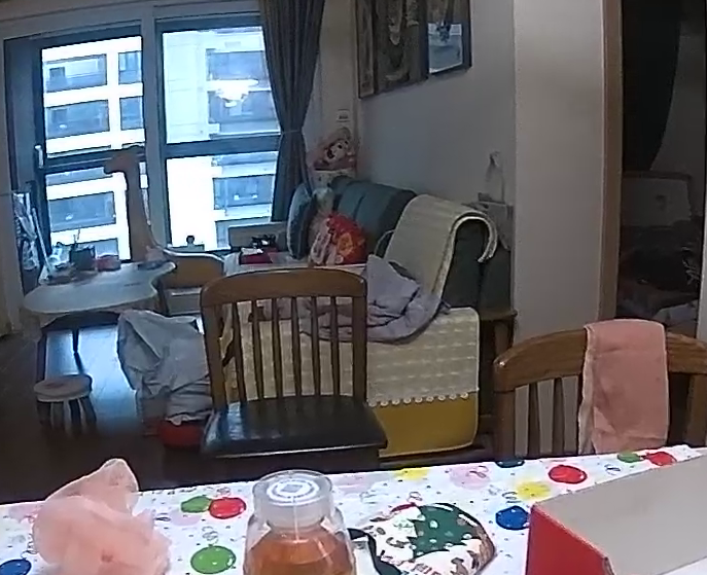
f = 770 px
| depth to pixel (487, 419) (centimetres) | 235.6 |
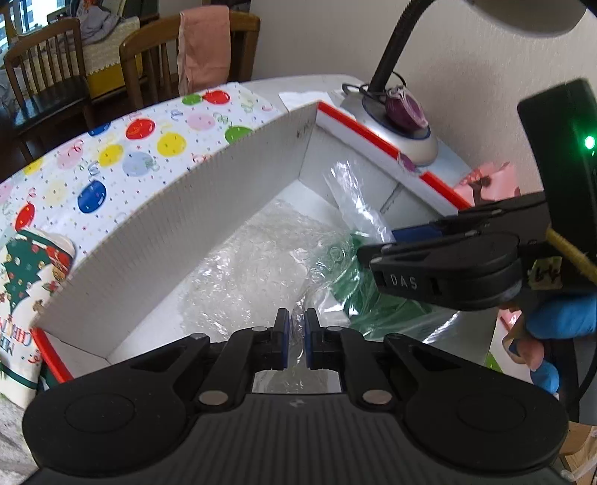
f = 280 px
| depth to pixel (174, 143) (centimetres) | 30.9 |
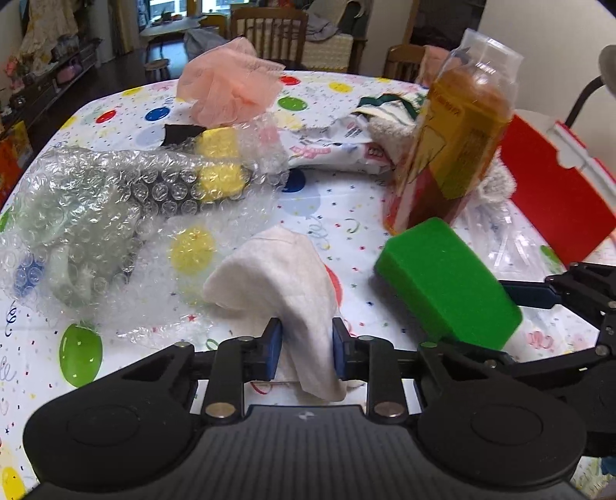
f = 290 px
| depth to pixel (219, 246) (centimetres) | 22.3 |
